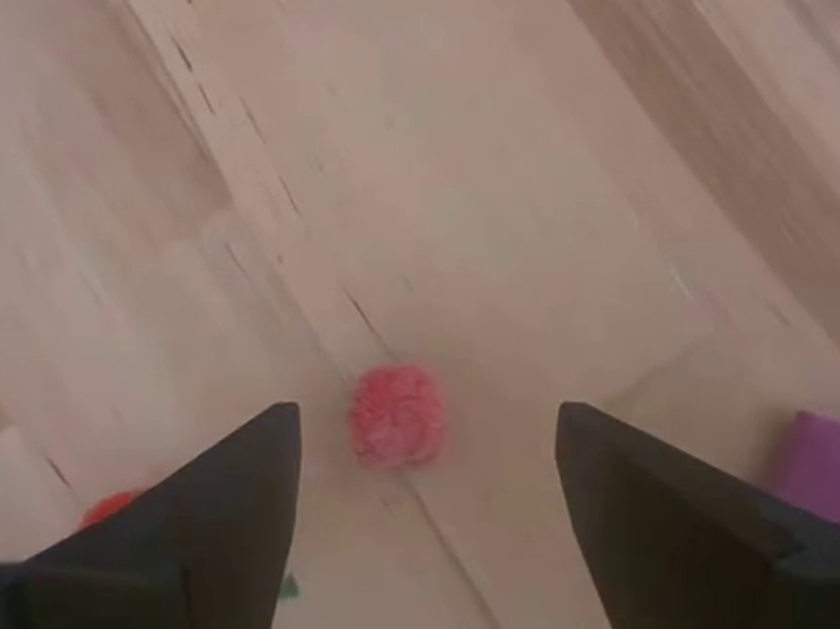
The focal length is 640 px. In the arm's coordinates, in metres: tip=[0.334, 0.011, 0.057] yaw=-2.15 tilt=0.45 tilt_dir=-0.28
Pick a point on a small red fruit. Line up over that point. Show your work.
Small red fruit: at (397, 415)
Where the gripper would land: (452, 397)
Gap right in the picture ≈ -0.015 m
Gap up in the picture ≈ -0.005 m
Picture right, in the arm's axes = (cos(yaw), sin(yaw)) = (cos(-2.15), sin(-2.15)) = (-0.547, -0.837)
Picture up, in the arm's axes = (-sin(yaw), cos(yaw)) = (0.837, -0.547)
Move = gap right × picture right + gap up × picture up = -0.015 × (-0.547, -0.837) + (-0.005) × (0.837, -0.547) = (0.004, 0.015) m
Target = tip + move = (0.334, 0.011) + (0.004, 0.015) = (0.338, 0.026) m
Distance to move = √(0.004² + 0.015²) = 0.016 m
Lined up already (within 0.02 m)? 0.016 < 0.02, so yes
